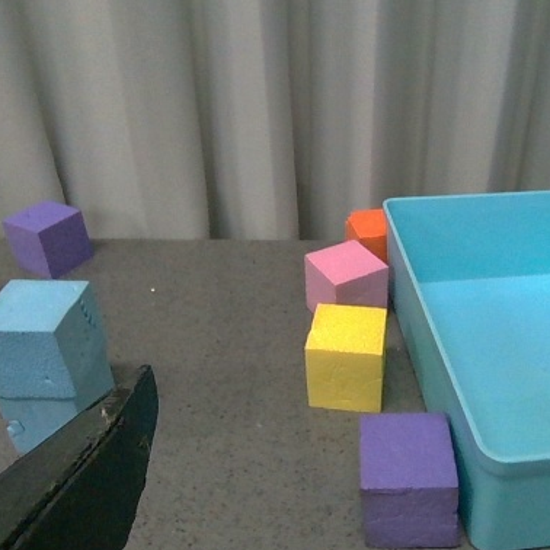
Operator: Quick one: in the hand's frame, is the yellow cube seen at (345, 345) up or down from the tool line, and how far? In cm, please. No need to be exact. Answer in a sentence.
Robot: The up/down move of the end effector in its own frame that lines it up with the yellow cube seen at (345, 345) is 21 centimetres down.
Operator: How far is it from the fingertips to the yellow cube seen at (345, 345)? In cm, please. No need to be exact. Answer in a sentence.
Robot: The yellow cube seen at (345, 345) is located 34 centimetres from the end effector's fingertips.
